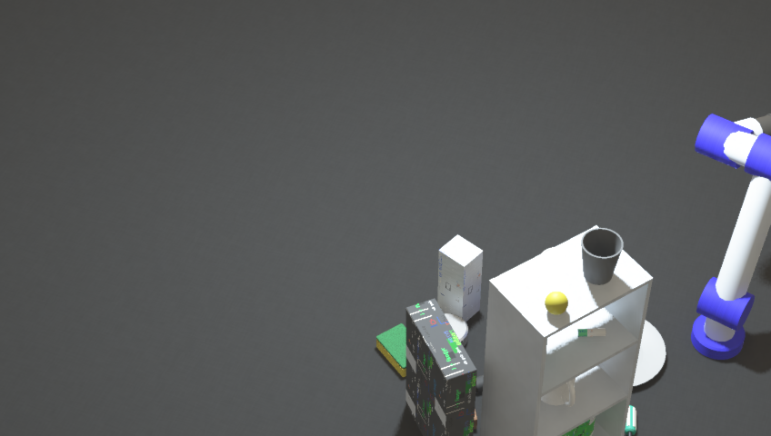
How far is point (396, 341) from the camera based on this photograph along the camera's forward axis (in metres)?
2.931

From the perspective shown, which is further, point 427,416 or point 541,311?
point 427,416

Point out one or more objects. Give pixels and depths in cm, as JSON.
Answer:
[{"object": "box", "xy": [438, 374], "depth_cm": 256.9}, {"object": "ball", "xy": [556, 302], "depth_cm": 235.1}]

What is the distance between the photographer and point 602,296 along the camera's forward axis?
240.6 centimetres

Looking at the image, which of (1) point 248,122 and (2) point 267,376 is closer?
(2) point 267,376

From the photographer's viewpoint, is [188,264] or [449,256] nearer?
[449,256]

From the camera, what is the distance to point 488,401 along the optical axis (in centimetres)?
264.8

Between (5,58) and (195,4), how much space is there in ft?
1.699

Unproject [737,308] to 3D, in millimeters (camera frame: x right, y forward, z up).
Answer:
(702, 2833, -180)

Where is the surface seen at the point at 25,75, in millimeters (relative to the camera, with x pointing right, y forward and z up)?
(-912, 3597, 360)

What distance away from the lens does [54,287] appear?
3.090 meters

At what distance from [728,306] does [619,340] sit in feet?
1.312

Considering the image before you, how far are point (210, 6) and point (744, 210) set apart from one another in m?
1.647

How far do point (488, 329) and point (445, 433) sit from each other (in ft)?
0.817

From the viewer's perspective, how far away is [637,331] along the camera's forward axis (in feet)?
8.309

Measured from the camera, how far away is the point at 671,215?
3.225m

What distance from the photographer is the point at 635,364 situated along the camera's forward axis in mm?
2598

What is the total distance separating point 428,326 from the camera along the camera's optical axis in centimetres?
261.4
